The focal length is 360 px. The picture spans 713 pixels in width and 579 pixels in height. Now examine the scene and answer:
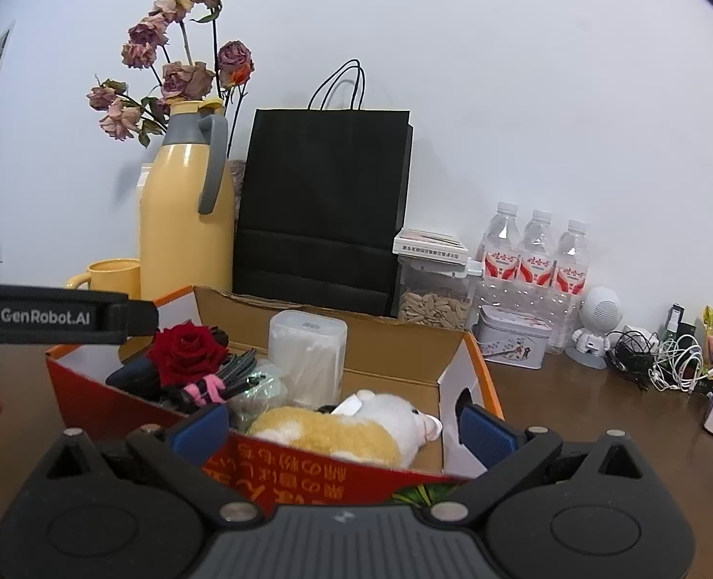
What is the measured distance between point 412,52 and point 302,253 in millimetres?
412

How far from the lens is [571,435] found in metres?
0.30

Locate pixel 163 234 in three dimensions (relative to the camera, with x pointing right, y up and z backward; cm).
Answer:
(-24.5, 7.5, -40.9)

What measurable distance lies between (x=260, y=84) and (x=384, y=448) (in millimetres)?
668

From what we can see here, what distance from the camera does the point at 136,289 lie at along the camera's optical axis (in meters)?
0.46

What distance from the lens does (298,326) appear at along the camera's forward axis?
291 mm

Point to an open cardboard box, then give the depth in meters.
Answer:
(393, 345), 0.378 meters

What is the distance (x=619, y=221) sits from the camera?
1.668ft

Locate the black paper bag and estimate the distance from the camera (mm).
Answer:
[321,206], 514 mm

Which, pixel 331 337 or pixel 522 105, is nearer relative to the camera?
pixel 331 337

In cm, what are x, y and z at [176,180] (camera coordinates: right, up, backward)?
(-22.4, 14.3, -39.8)

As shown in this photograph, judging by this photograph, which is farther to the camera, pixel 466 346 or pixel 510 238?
pixel 510 238

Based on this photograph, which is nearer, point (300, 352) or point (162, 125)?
point (300, 352)

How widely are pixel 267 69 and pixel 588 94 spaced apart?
0.60m

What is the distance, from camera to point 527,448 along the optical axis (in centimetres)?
7.5

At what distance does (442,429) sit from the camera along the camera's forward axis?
0.30m

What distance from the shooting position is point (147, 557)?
1.39 inches

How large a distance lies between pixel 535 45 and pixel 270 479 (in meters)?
0.73

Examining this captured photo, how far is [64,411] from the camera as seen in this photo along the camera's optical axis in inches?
7.85
